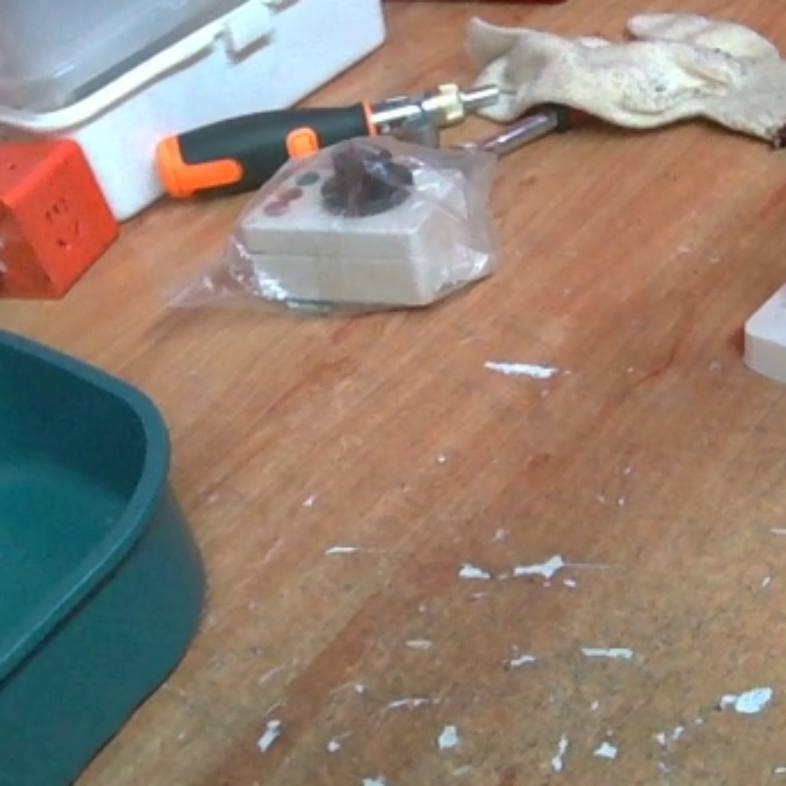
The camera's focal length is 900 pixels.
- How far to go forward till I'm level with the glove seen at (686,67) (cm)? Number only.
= 39.5
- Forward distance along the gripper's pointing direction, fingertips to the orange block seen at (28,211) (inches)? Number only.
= 13.5
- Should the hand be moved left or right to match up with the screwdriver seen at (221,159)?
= left
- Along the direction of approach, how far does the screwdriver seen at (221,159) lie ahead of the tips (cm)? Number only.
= 39.9
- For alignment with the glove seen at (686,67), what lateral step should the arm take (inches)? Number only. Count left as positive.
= -5.9
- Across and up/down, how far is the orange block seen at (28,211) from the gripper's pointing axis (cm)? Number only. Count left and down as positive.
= 17.2, 4.6
